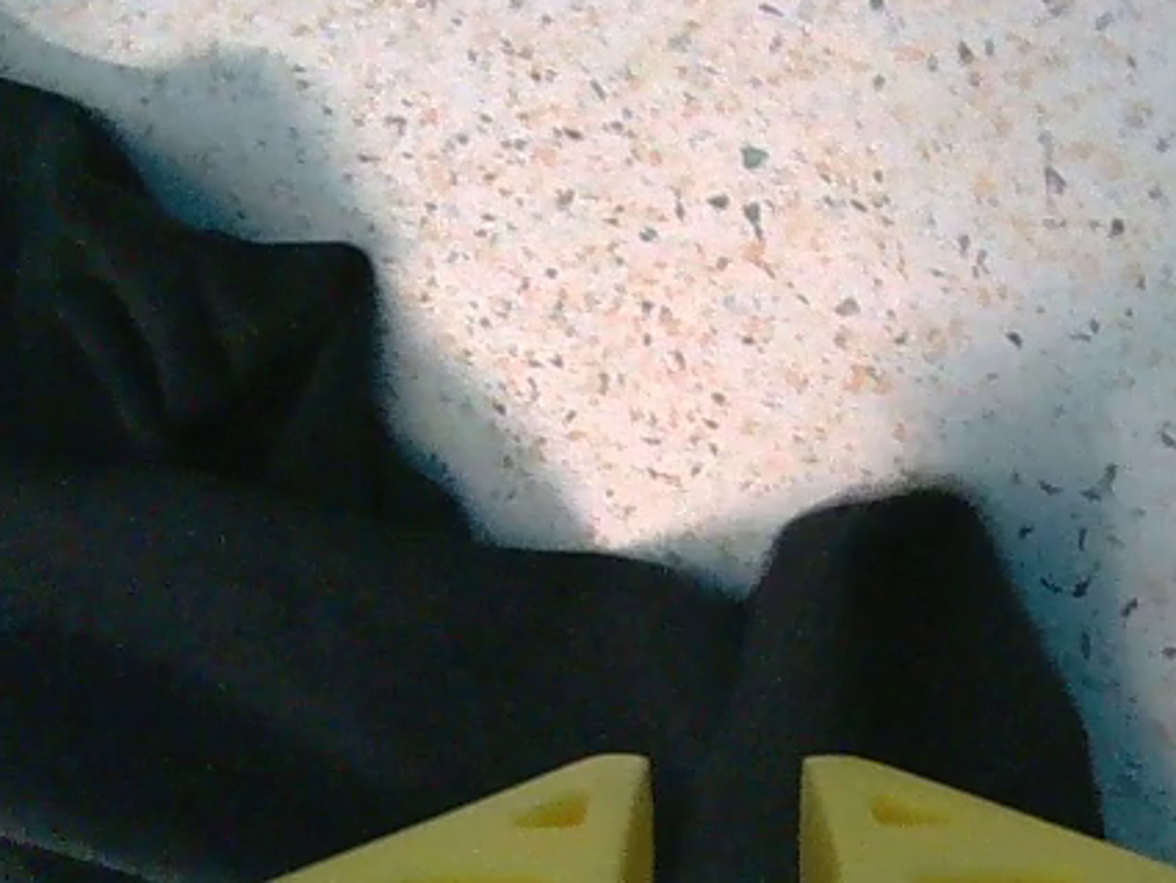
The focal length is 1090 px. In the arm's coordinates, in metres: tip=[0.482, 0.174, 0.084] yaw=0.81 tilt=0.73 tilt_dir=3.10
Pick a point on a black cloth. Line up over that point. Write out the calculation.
Black cloth: at (914, 621)
Where the gripper would land: (929, 704)
Gap right in the picture: about -0.004 m
Gap up in the picture: about 0.010 m
Picture right, in the arm's axes = (cos(yaw), sin(yaw)) = (cos(0.81), sin(0.81)) = (0.689, 0.724)
Picture up, in the arm's axes = (-sin(yaw), cos(yaw)) = (-0.724, 0.689)
Move = gap right * picture right + gap up * picture up = -0.004 * (0.689, 0.724) + 0.010 * (-0.724, 0.689) = (-0.010, 0.004) m
New position = tip + move = (0.482, 0.174) + (-0.010, 0.004) = (0.472, 0.178) m
Distance to move = sqrt((-0.010)^2 + 0.004^2) = 0.011 m
Lined up before moving (within 0.02 m)? 0.011 < 0.02, so yes
